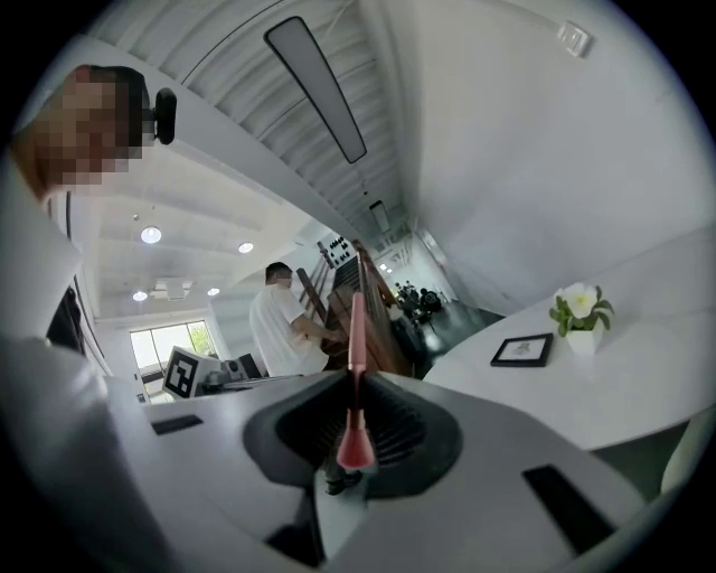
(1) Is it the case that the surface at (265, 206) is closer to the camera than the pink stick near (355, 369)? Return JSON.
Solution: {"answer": false}
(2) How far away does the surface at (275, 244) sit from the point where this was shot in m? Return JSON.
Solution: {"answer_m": 6.44}
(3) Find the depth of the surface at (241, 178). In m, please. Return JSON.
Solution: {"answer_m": 3.75}
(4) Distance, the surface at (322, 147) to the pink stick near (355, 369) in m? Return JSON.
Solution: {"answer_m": 2.00}
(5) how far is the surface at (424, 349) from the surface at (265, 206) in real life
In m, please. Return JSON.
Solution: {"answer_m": 6.32}
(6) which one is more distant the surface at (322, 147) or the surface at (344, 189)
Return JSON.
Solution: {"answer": "surface at (344, 189)"}
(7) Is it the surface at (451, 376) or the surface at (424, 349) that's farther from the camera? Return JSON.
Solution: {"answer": "surface at (424, 349)"}
